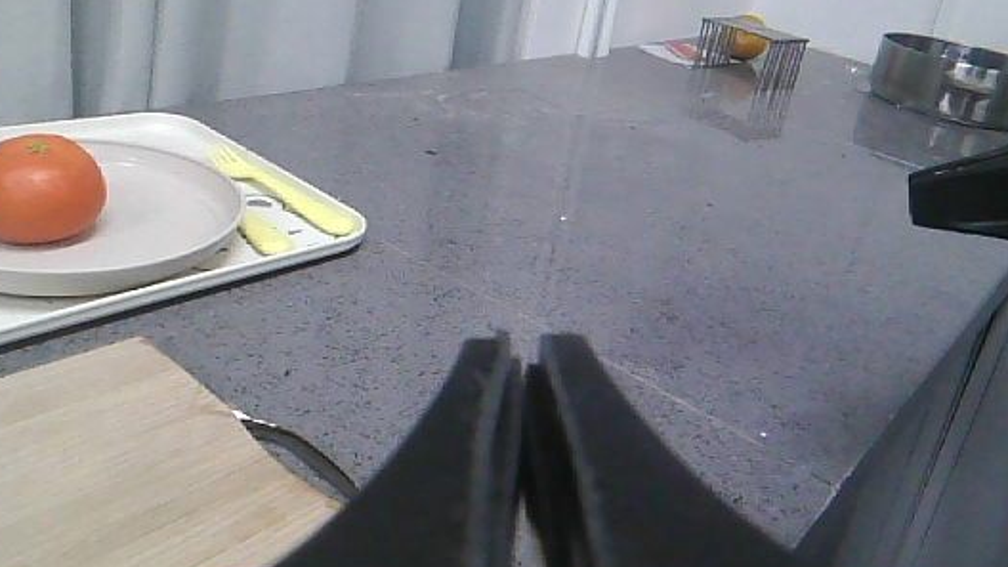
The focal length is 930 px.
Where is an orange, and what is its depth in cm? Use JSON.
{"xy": [35, 191], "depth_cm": 52.6}
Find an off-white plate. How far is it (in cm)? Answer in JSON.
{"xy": [170, 210], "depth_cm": 63.3}
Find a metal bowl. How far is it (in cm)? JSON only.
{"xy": [961, 83], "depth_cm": 133.2}
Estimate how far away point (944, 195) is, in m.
0.423
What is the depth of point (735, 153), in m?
1.001
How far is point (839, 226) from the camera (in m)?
0.844
